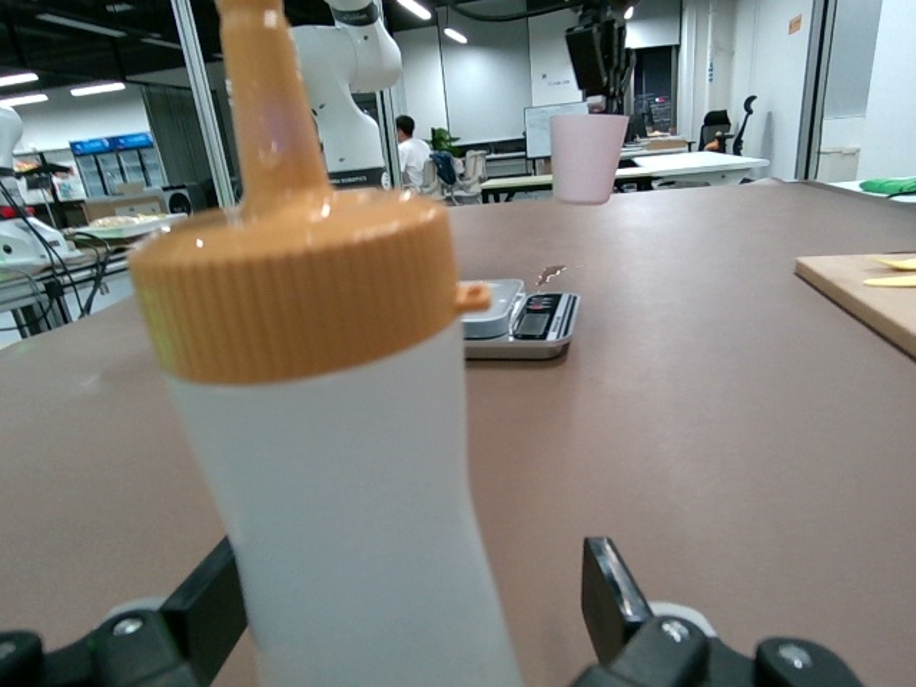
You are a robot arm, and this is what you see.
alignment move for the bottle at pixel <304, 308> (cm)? 1.0 cm to the left, 7.5 cm up
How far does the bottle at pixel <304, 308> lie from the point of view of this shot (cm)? about 7.0 cm
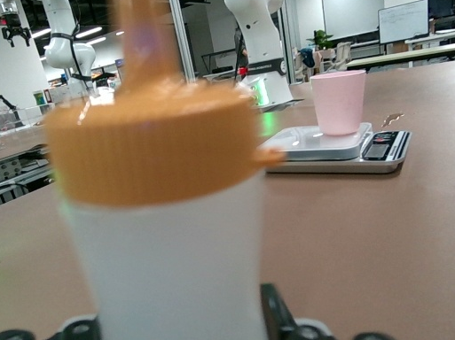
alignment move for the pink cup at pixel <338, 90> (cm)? 16.8 cm to the right, 13.4 cm up
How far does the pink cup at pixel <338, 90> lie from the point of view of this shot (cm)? about 45.9 cm
